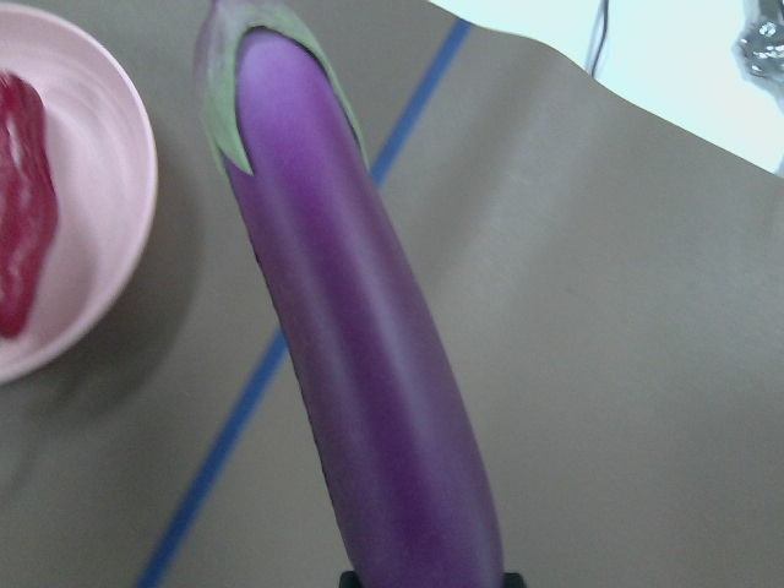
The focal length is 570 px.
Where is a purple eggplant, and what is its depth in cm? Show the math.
Pixel: (401, 462)
Opposite edges: (286, 336), (420, 293)
Span in the image = sqrt((420 - 286)^2 + (336 - 293)^2) = 141 px
Actual span: about 2.6 cm
Distance = focal length * actual span / span in the image = 570 * 2.6 / 141 = 10.5 cm
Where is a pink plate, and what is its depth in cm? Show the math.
Pixel: (99, 131)
Opposite edges: (78, 28), (78, 339)
Span in the image = 339 - 28 = 311 px
Actual span: about 16.4 cm
Distance = focal length * actual span / span in the image = 570 * 16.4 / 311 = 30.1 cm
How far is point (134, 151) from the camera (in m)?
0.302
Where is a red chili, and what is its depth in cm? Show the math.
Pixel: (28, 201)
Opposite edges: (28, 83), (28, 315)
Span in the image = 315 - 83 = 232 px
Actual span: about 12.6 cm
Distance = focal length * actual span / span in the image = 570 * 12.6 / 232 = 31.0 cm
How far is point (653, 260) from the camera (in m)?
0.316
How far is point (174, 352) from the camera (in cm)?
28.9
